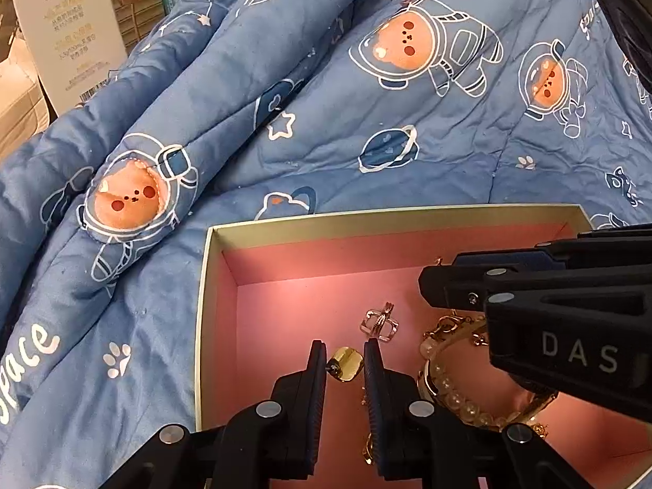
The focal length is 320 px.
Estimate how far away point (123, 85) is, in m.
0.143
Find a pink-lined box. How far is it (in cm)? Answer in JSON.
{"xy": [222, 248], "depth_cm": 13.6}
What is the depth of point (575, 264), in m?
0.106
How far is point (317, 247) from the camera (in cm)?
14.8
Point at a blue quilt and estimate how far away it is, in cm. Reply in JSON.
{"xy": [347, 123], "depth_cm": 20.0}
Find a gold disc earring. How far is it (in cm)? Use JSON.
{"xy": [347, 362], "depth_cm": 12.3}
